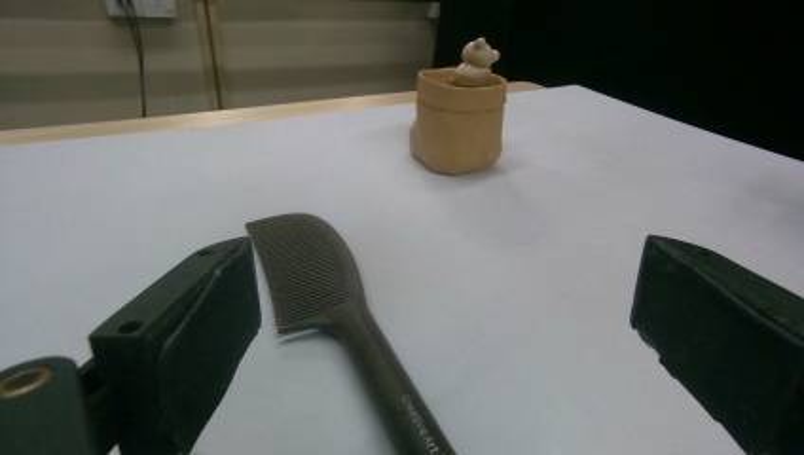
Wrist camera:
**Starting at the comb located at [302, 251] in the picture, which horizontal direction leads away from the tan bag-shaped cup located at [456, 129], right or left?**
left

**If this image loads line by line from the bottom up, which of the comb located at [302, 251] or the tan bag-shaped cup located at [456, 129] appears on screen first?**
the comb

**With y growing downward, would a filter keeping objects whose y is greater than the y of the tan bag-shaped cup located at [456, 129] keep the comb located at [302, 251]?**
yes

